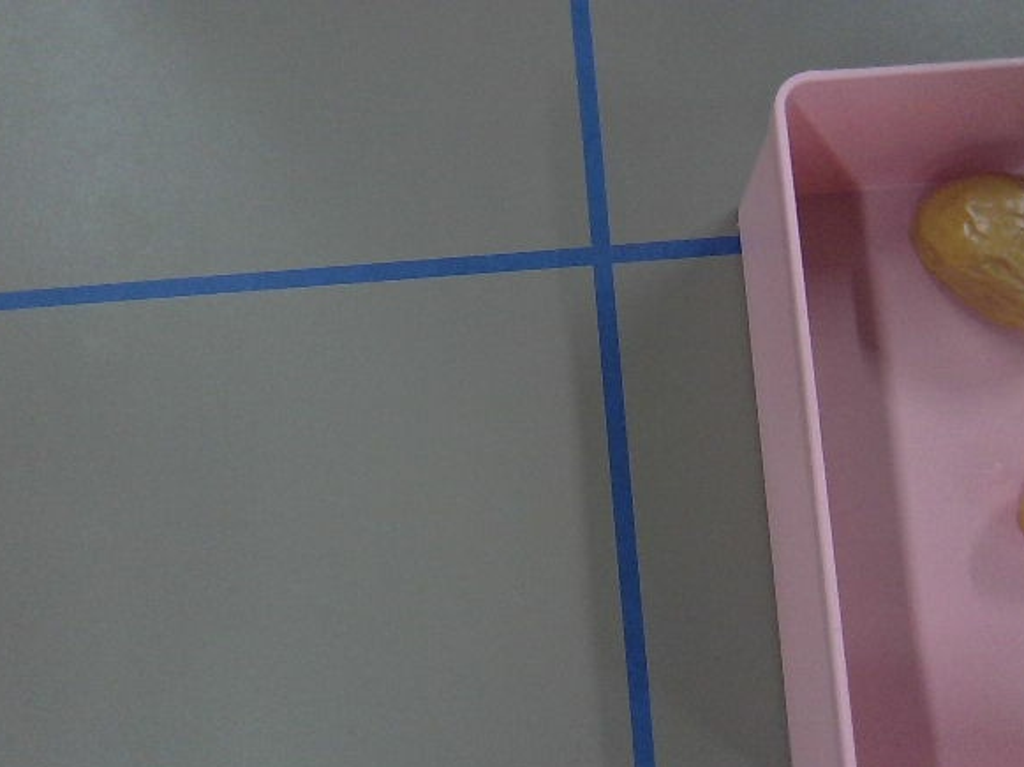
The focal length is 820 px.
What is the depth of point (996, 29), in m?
0.423
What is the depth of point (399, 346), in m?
0.418
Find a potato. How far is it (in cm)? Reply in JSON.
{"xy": [986, 245], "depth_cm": 36.4}
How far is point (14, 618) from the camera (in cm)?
41.3
